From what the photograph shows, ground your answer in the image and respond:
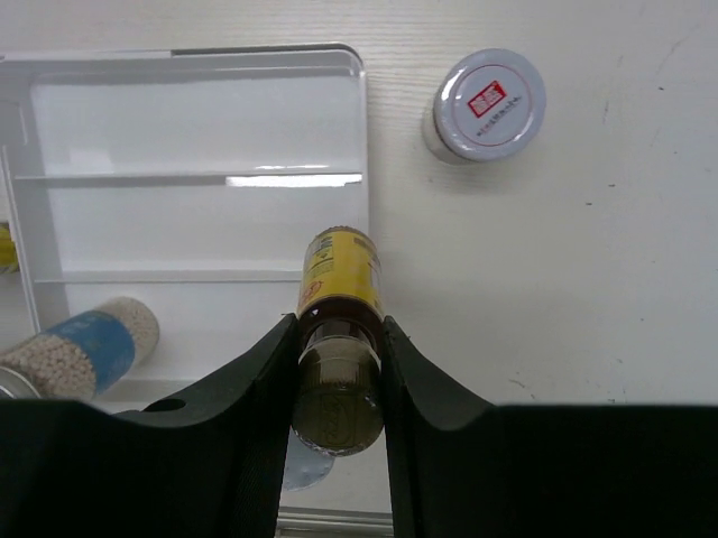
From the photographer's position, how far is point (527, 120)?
248 millimetres

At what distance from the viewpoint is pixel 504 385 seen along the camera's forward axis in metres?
0.384

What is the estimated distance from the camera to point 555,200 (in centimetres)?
34.8

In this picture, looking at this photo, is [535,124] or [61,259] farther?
[61,259]

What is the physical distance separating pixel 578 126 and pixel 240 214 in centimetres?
27.4

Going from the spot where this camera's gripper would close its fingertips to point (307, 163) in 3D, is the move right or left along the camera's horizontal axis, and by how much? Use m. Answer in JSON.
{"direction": "left", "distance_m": 0.034}

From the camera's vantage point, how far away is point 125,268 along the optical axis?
0.372 meters

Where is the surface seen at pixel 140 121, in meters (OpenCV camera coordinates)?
(-0.172, -0.122, 0.343)

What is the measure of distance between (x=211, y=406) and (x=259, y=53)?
0.934ft

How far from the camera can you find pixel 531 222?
0.352m

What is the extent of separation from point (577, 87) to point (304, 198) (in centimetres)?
22.5

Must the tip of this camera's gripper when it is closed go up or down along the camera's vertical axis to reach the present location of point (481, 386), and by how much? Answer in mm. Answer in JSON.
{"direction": "down", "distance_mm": 81}

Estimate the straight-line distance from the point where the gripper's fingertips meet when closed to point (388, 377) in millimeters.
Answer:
59

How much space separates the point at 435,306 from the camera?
0.372 meters

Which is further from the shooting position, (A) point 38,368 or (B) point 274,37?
(B) point 274,37

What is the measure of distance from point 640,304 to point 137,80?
0.442m

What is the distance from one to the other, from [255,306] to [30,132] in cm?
22.1

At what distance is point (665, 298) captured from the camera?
360 millimetres

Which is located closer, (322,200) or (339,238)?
(339,238)

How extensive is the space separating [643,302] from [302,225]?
28.9 cm

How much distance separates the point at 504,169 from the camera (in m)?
0.345

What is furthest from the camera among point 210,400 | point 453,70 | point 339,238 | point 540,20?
point 540,20

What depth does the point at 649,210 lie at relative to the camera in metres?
0.345

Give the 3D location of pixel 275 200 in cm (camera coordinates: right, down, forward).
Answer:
(-6.8, -6.1, 35.4)

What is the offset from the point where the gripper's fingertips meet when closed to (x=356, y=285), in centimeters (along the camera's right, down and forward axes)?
(0.5, -1.3, 2.6)

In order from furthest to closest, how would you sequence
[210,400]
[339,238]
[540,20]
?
[540,20], [339,238], [210,400]

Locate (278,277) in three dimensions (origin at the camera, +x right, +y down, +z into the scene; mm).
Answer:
(-67, 1, 367)
